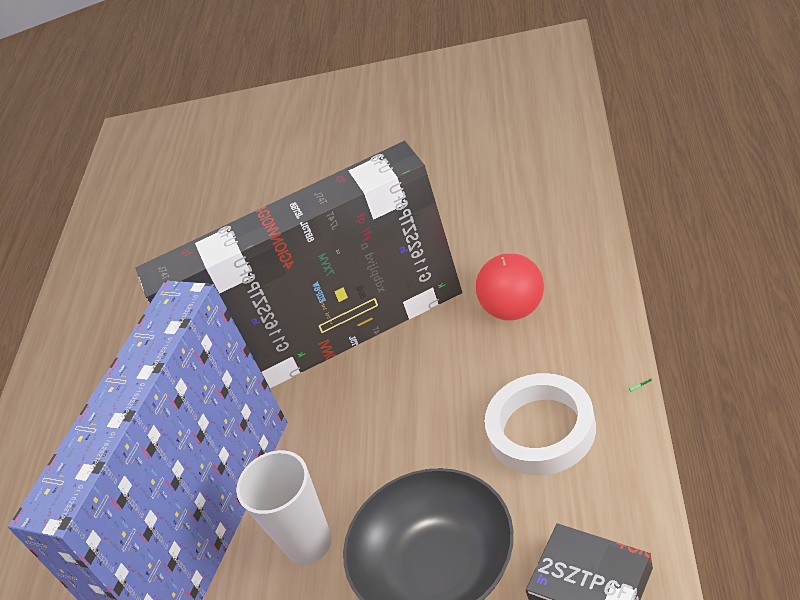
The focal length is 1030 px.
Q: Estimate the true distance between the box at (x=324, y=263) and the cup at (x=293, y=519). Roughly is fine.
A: 28cm
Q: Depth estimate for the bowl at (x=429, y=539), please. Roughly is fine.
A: 95cm
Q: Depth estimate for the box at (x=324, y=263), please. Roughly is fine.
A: 106cm
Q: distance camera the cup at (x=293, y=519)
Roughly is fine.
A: 91cm
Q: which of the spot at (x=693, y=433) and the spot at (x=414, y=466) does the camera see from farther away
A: the spot at (x=693, y=433)
